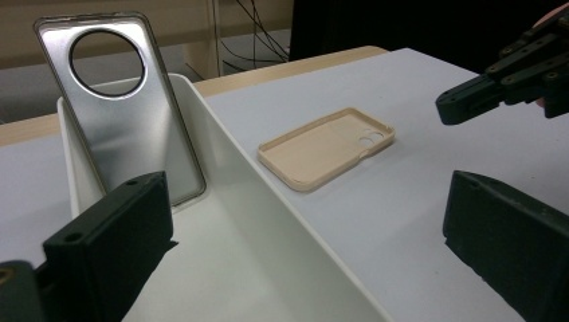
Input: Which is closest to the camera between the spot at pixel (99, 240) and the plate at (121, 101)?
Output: spot at pixel (99, 240)
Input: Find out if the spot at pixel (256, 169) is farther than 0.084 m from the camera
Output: yes
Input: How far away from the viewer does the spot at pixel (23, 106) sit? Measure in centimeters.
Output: 160.7
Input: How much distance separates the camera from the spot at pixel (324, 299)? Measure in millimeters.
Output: 148
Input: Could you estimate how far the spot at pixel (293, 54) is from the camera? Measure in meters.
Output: 1.618
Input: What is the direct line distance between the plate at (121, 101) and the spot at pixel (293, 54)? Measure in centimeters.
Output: 149.7
